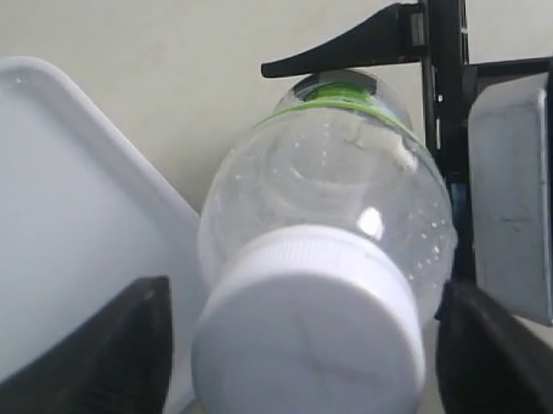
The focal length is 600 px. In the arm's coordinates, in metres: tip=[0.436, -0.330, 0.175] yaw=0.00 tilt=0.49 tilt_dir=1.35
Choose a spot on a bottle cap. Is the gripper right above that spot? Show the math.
Bottle cap: at (308, 370)
Spot straight below the gripper: (313, 324)
Offset right in the image ≈ -0.005 m
Offset up in the image ≈ -0.003 m
Image right, in the arm's axes = (cos(yaw), sin(yaw)) = (cos(0.00), sin(0.00)) = (1.000, 0.000)
Image up, in the arm's axes = (-sin(yaw), cos(yaw)) = (0.000, 1.000)
Move = offset right * image right + offset up * image up = -0.005 * (1.000, 0.000) + (-0.003) * (0.000, 1.000) = (-0.005, -0.003) m
Goal = tip + move = (0.436, -0.330) + (-0.005, -0.003) = (0.431, -0.333) m
Distance to move = sqrt((-0.005)^2 + (-0.003)^2) = 0.006 m
Lined up (within 0.02 m)? 0.006 < 0.02, so yes
